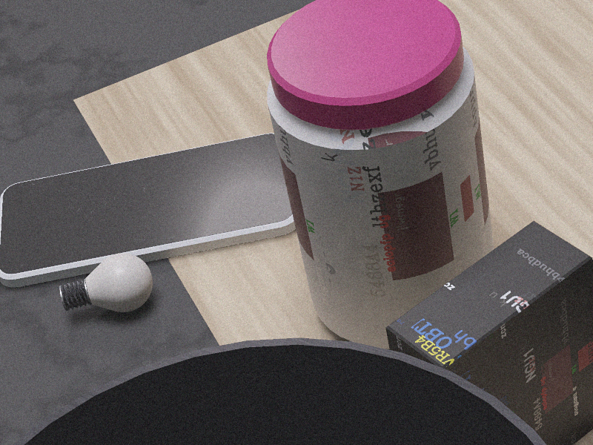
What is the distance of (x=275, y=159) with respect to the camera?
0.740 m

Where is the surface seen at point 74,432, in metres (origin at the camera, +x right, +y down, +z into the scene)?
(-0.071, 0.067, 0.502)

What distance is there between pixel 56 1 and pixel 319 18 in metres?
0.326

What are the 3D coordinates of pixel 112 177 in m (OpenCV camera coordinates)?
(-0.088, -0.021, 0.750)

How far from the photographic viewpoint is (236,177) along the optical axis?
735 millimetres

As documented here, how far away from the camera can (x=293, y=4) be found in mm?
847

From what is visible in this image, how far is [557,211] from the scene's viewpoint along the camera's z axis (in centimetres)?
69.4

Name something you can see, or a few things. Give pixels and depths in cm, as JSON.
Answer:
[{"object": "jar", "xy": [379, 156], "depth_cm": 57.2}, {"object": "bulb", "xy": [111, 285], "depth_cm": 67.6}]

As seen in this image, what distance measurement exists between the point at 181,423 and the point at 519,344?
0.119 meters

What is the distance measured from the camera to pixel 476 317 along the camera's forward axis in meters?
0.532

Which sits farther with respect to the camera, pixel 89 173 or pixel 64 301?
pixel 89 173

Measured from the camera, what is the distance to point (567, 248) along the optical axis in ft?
1.800

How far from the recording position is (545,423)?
0.577 m

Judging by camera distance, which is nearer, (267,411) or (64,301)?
(267,411)

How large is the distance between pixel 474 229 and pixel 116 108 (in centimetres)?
25.3

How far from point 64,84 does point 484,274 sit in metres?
0.350

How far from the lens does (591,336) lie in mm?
569

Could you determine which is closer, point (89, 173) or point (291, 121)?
point (291, 121)
